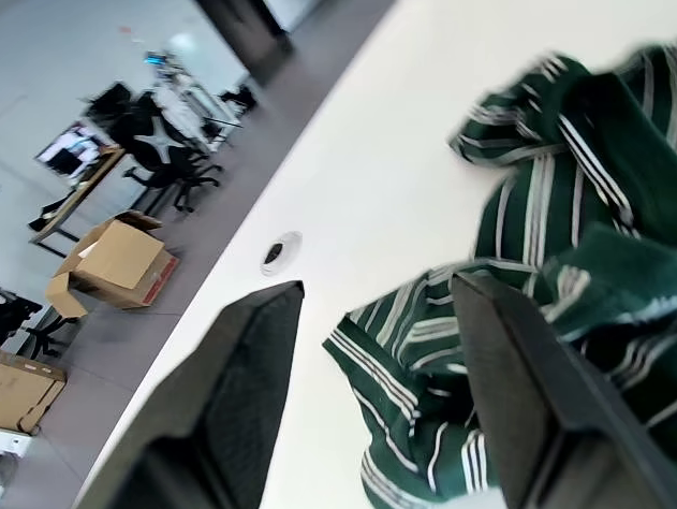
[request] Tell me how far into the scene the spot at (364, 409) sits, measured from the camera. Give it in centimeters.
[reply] It's 19 centimeters away.
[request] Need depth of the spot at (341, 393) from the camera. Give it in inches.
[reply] Depth: 9 inches.
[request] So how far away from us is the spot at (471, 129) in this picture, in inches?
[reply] Maybe 10 inches.
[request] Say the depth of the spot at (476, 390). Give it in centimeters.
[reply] Roughly 8 centimeters.
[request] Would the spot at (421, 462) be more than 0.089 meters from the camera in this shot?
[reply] Yes.
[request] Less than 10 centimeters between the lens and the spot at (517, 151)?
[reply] No.
